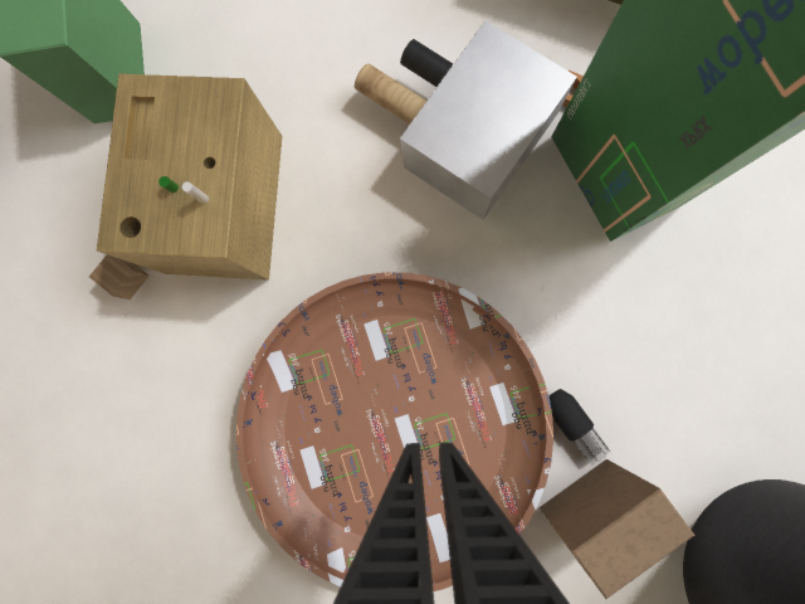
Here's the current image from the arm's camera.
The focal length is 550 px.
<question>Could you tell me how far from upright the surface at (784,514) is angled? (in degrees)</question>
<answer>2 degrees.</answer>
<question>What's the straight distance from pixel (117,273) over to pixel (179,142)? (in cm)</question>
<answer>8.9 cm.</answer>
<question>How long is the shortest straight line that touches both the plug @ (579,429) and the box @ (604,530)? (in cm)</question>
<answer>0.5 cm.</answer>
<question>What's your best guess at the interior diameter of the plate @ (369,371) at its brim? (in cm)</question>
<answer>15.3 cm.</answer>
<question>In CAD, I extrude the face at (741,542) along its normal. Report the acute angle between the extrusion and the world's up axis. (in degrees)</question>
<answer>89 degrees.</answer>
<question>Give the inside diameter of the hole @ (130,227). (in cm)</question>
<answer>1.0 cm.</answer>
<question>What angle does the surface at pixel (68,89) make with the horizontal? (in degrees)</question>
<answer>90 degrees.</answer>
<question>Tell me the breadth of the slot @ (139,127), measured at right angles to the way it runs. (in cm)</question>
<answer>1.1 cm.</answer>
